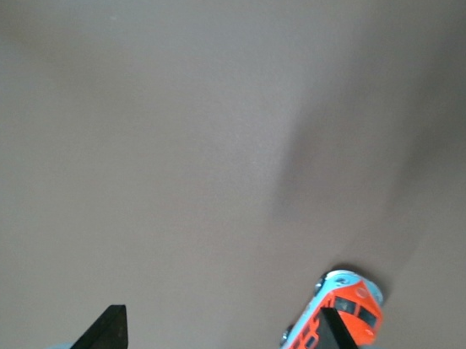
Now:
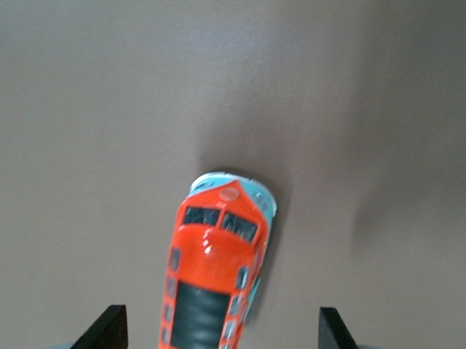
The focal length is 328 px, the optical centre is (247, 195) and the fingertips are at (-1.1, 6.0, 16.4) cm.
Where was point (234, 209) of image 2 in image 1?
[364, 304]
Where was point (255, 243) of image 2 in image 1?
[376, 329]
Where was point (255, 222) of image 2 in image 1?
[376, 316]
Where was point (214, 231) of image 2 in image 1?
[353, 318]
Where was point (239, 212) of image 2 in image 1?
[367, 307]
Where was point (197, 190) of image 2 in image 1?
[338, 283]
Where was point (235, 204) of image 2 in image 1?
[365, 301]
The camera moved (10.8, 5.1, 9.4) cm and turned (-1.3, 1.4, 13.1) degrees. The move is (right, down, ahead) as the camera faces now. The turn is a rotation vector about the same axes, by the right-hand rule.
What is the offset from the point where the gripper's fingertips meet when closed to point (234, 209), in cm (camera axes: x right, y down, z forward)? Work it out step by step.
Same point in image 1: (364, 304)
Lens distortion: small
Corrected for the turn = (364, 304) rotated by (1.3, -1.4, -13.1) degrees = (375, 267)
Disparity in x = 375 - 234 = 141 px
Pixels from centre = 375 - 247 = 128 px
Depth = (focal length * move right - pixels from centre * move ahead) / disparity = (328 * 10.8 - 128 * 9.4) / 141 = (3542.4 - 1203.2) / 141 = 2339.2 / 141 = 16.6 cm
Right of the camera = (x - centre x) * depth / focal length = (234 - 247) * 16.6 / 328 = -0.7 cm
Down from the camera = (y - centre y) * depth / focal length = (209 - 195) * 16.6 / 328 = 0.7 cm
Offset = (right, down, depth) - fingertips = (-0.7, 0.7, 16.6) - (-1.1, 6.0, 16.4) = (0.4, -5.3, 0.2) cm
Is that point where the fingertips would close? no
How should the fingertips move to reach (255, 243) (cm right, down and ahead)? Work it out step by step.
Same point in image 1: (376, 329)
Lens distortion: small
Corrected for the turn = (376, 329) rotated by (1.3, -1.4, -13.1) degrees = (392, 288)
Disparity in x = 392 - 255 = 137 px
Pixels from centre = 392 - 247 = 145 px
Depth = (focal length * move right - pixels from centre * move ahead) / disparity = (328 * 10.8 - 145 * 9.4) / 137 = (3542.4 - 1363) / 137 = 2179.4 / 137 = 15.9 cm
Right of the camera = (x - centre x) * depth / focal length = (255 - 247) * 15.9 / 328 = 0.4 cm
Down from the camera = (y - centre y) * depth / focal length = (243 - 195) * 15.9 / 328 = 2.3 cm
Offset = (right, down, depth) - fingertips = (0.4, 2.3, 15.9) - (-1.1, 6.0, 16.4) = (1.5, -3.7, -0.5) cm
Is that point where the fingertips would close? no
